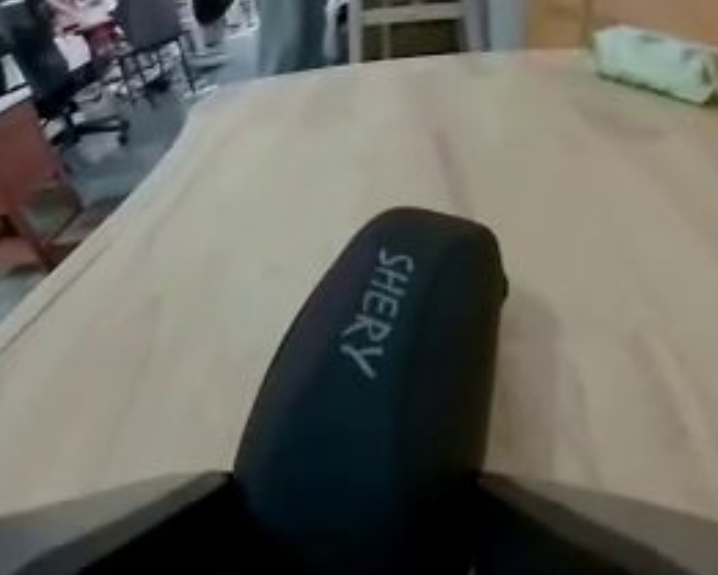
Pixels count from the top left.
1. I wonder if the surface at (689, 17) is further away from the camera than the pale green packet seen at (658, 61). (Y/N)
Y
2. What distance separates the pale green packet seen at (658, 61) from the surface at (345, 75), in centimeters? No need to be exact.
41 cm
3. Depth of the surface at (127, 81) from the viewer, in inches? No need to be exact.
96 in
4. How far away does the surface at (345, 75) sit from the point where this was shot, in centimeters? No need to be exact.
56 cm
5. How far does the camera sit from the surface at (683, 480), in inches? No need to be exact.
5 in
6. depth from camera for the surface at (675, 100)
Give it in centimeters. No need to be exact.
38 cm
